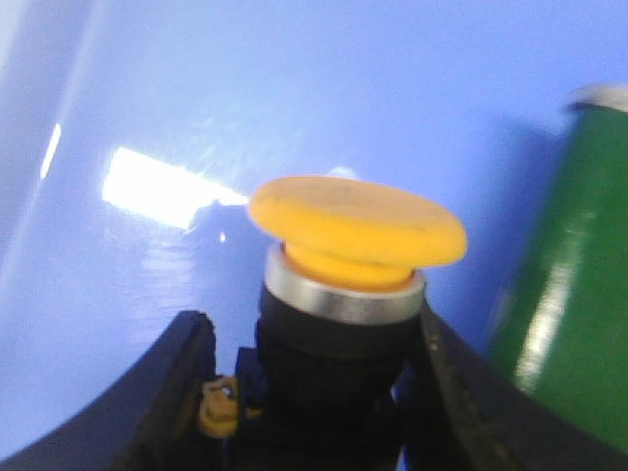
does point 257,340 sit closer to the lens than point 241,126 does
[A] No
[B] Yes
=> B
Quick one: depth of point 597,281?
[A] 160 mm
[B] 253 mm
=> A
Guess how far point 175,77 is from the lens.
[A] 211 mm
[B] 999 mm
[C] 459 mm
[D] 97 mm
=> A
Estimate the distance between the camera and point 17,373.
[A] 134 mm
[B] 205 mm
=> B
